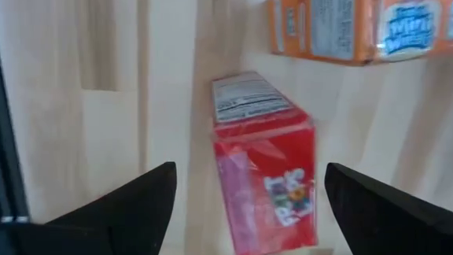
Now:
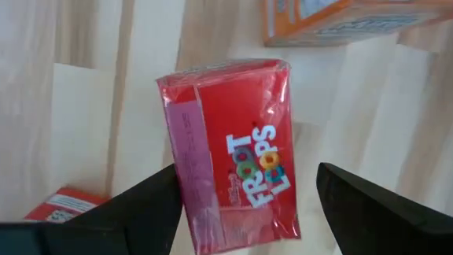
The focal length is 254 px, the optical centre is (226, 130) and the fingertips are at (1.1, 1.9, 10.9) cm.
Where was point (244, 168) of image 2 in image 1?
[278, 200]
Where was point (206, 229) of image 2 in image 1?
[246, 241]
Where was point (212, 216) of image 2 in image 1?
[252, 232]
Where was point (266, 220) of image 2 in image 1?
[293, 235]
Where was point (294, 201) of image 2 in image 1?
[315, 219]
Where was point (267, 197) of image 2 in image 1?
[294, 219]
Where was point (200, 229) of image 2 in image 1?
[241, 241]
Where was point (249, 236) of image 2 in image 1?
[279, 245]
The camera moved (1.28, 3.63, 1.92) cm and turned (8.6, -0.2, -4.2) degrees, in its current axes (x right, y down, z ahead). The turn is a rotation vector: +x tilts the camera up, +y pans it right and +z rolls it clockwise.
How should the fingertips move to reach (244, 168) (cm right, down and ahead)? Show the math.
Same point in image 1: (278, 200)
Lens distortion: small
Without the rotation = (278, 200) rotated by (-8.6, 0.2, 4.2) degrees = (275, 247)
Shift in y = 247 - 168 = 79 px
Pixels from centre = 247 - 130 = 117 px
Depth = (focal length * move down - pixels from centre * move ahead) / shift = (254 * 3.63 - 117 * 1.92) / 79 = (922.02 - 224.64) / 79 = 697.38 / 79 = 8.8 cm
Right of the camera = (x - centre x) * depth / focal length = (244 - 226) * 8.8 / 254 = 0.6 cm
Down from the camera = (y - centre y) * depth / focal length = (168 - 130) * 8.8 / 254 = 1.3 cm
From the fingertips = (right, down, depth) - fingertips = (0.6, 1.3, 8.8) - (1.1, 1.9, 10.9) = (-0.5, -0.6, -2.1) cm
Between the fingers? maybe
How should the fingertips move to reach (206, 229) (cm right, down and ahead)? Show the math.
Same point in image 1: (246, 241)
Lens distortion: small
Without the rotation = (246, 241) rotated by (-8.6, 0.2, 4.2) degrees = (238, 291)
Shift in y = 291 - 229 = 62 px
Pixels from centre = 291 - 130 = 161 px
Depth = (focal length * move down - pixels from centre * move ahead) / shift = (254 * 3.63 - 161 * 1.92) / 62 = (922.02 - 309.12) / 62 = 612.9 / 62 = 9.9 cm
Right of the camera = (x - centre x) * depth / focal length = (206 - 226) * 9.9 / 254 = -0.8 cm
Down from the camera = (y - centre y) * depth / focal length = (229 - 130) * 9.9 / 254 = 3.9 cm
From the fingertips = (right, down, depth) - fingertips = (-0.8, 3.9, 9.9) - (1.1, 1.9, 10.9) = (-1.9, 2.0, -1.0) cm
Between the fingers? maybe
